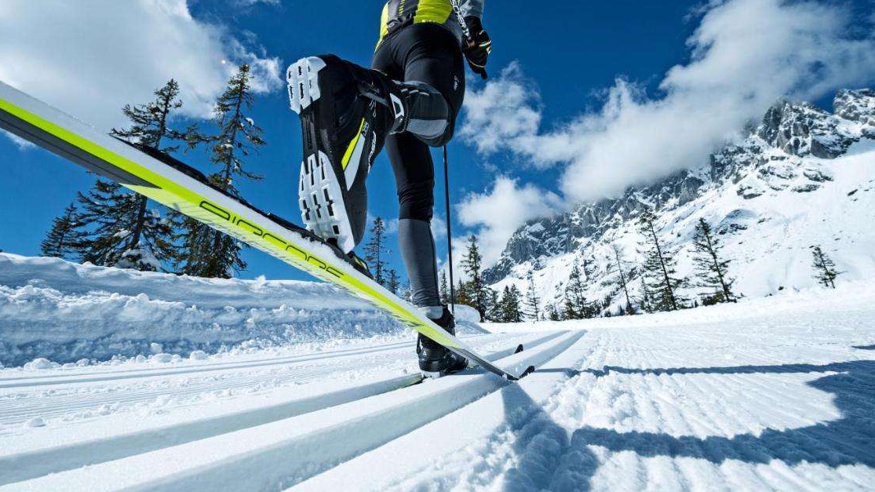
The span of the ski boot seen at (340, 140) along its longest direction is 311 mm.
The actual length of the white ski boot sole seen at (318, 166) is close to 327 mm.
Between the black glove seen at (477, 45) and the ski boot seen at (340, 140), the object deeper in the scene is the black glove.
